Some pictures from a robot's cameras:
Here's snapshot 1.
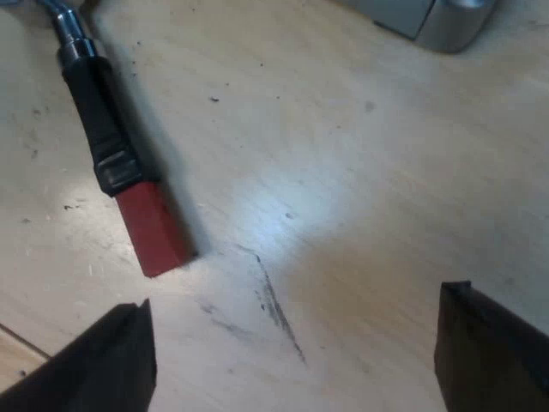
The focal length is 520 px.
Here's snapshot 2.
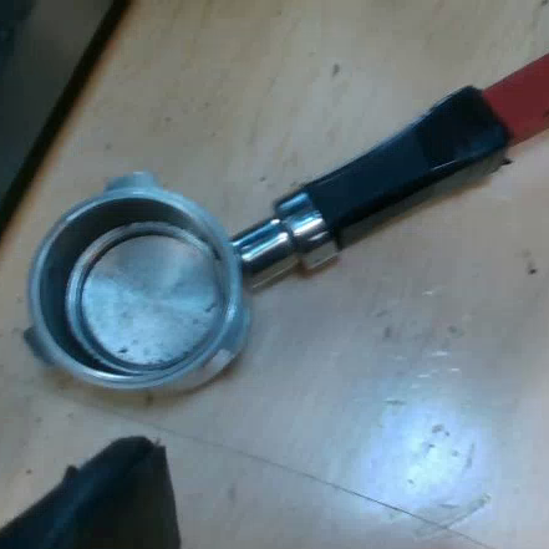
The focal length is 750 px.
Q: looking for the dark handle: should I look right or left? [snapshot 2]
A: Right
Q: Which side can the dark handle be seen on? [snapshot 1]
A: Left
